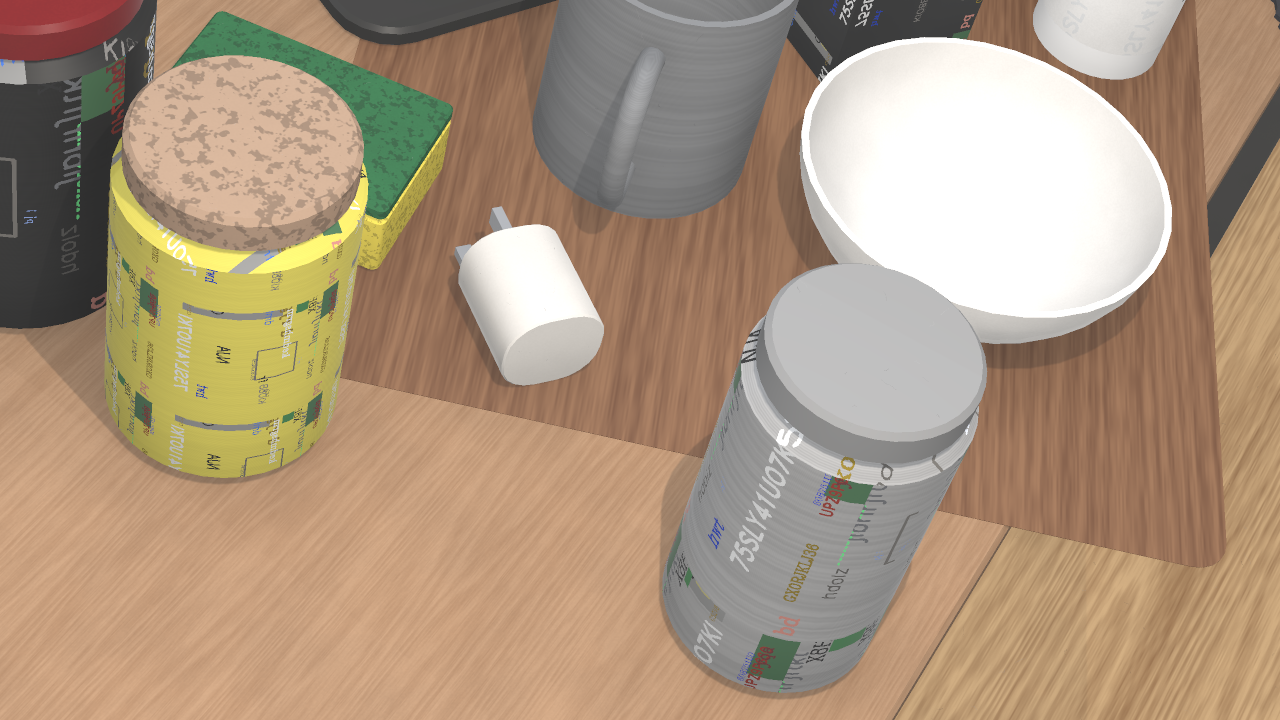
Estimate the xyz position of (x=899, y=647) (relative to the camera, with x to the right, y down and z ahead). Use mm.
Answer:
(92, 102, 813)

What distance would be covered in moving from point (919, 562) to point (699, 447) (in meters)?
0.091

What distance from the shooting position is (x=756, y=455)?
70.7 cm

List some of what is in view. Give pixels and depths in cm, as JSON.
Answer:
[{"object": "jar", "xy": [231, 264], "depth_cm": 71.2}]

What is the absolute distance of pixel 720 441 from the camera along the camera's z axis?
2.398 feet

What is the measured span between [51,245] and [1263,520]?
4.624ft

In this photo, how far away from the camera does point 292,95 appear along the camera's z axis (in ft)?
2.422

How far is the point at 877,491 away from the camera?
695mm

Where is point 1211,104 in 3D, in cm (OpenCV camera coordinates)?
(25.9, -11.6, 103.8)

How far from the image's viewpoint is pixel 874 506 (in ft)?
2.300

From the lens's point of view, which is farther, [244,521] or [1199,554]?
[1199,554]

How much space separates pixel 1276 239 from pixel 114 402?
5.338 feet

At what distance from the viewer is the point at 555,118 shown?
911 mm

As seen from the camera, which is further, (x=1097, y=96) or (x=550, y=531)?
(x=1097, y=96)

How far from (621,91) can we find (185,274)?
8.72 inches

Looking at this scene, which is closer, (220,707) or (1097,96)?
(220,707)

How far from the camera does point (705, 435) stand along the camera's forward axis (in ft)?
2.810

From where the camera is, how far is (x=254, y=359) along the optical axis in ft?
2.451
